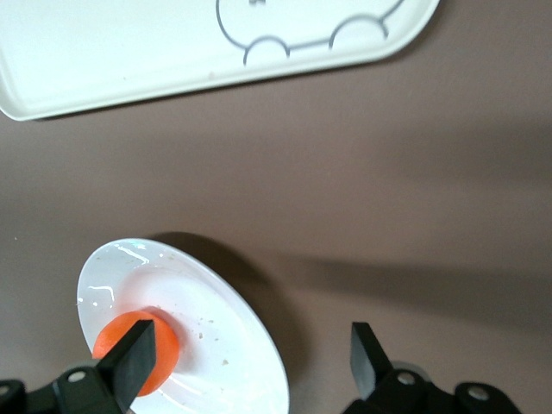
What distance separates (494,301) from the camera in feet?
0.65

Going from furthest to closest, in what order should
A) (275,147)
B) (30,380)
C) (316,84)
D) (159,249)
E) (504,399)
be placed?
(30,380) > (159,249) > (275,147) > (316,84) > (504,399)

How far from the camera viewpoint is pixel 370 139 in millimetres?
197

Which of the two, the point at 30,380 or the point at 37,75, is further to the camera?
the point at 30,380

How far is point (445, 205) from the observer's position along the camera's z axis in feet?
0.63

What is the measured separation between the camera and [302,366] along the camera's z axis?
0.28 metres

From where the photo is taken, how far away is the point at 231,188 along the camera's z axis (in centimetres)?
24.8

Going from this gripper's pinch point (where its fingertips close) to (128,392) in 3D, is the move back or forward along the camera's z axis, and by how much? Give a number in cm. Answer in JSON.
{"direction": "back", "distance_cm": 4.0}

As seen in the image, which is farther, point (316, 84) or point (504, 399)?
point (316, 84)

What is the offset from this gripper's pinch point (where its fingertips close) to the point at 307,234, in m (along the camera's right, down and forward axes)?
(0.031, -0.042, 0.071)

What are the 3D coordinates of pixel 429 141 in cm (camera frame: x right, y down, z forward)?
(8.4, -3.7, 18.5)

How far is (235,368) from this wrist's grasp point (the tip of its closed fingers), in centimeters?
16.7

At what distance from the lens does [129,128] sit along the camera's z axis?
270mm

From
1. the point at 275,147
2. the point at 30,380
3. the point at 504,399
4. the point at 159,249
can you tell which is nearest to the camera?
the point at 504,399

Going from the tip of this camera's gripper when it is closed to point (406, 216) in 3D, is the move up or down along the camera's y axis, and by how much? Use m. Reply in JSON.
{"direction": "up", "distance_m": 0.055}

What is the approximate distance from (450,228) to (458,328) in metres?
0.07

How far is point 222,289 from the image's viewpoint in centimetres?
24.2

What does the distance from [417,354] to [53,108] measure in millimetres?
355

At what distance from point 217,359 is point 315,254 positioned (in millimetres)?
154

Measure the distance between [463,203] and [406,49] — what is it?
90mm

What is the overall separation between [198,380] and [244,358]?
0.07 meters

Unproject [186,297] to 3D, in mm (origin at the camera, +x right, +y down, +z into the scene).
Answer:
(-82, 80, 299)

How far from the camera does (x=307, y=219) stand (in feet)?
0.76

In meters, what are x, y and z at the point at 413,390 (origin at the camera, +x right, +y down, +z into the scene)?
(0.040, 0.054, 0.098)

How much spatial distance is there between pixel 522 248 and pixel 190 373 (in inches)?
11.97

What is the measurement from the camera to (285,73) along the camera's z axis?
7.85 inches
